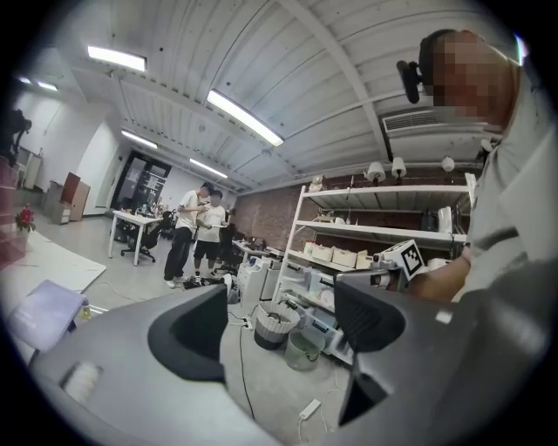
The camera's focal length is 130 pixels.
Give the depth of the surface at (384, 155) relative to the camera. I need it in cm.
It's 158.3cm away.

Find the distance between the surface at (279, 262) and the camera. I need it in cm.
Approximately 230.4cm.

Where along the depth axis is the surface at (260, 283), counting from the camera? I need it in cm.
Roughly 203.6cm.

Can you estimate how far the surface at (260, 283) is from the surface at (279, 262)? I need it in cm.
Roughly 49.9cm.

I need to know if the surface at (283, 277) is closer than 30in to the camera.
no

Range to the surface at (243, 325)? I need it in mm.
1309mm.

